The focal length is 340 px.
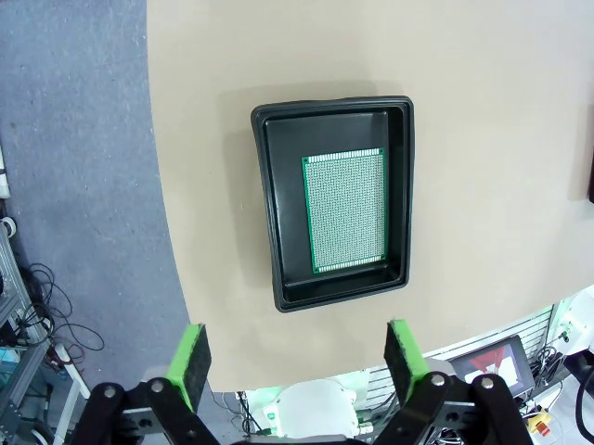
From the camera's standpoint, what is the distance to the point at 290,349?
376 millimetres

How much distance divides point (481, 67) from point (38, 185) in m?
1.405

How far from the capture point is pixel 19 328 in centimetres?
100.1

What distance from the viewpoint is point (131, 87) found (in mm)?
969

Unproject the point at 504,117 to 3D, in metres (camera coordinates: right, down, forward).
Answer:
(0.239, -0.126, 0.319)

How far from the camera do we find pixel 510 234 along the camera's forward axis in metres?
0.382

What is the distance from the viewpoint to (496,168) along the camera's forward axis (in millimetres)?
341

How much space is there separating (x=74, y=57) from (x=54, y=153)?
36.0cm

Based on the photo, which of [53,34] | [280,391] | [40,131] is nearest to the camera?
[280,391]

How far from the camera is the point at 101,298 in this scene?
1.233 metres

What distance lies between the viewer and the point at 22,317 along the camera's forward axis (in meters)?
1.011

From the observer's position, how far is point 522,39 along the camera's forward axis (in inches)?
11.27

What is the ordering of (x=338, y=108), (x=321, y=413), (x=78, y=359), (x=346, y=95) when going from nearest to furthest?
(x=338, y=108)
(x=346, y=95)
(x=321, y=413)
(x=78, y=359)

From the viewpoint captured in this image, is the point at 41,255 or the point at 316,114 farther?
the point at 41,255

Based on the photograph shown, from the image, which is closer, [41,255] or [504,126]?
[504,126]

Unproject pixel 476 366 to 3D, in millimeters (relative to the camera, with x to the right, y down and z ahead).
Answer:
(414, 322, 644)

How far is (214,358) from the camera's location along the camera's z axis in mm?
362

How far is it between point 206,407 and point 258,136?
1730 millimetres

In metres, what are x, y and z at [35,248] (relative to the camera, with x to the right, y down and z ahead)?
(-1.099, 0.093, 1.099)

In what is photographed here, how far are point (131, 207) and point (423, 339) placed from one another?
1.073 m

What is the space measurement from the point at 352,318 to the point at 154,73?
12.91 inches

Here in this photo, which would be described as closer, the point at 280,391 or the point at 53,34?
the point at 280,391

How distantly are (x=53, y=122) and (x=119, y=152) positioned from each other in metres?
0.306
